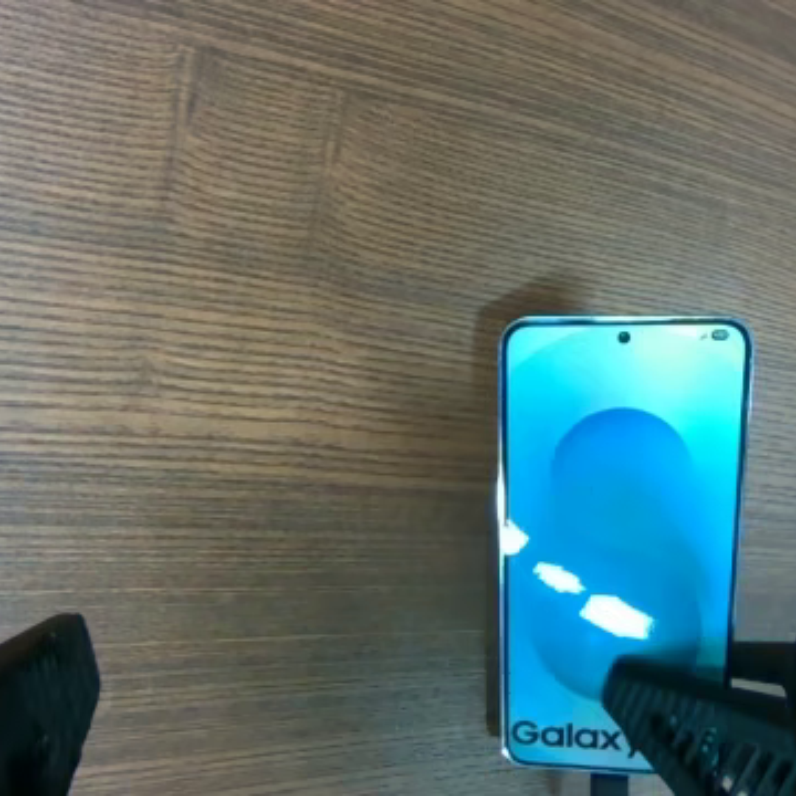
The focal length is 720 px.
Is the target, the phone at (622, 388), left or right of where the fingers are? right
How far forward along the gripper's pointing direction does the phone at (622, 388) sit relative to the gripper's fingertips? ~10.6 centimetres
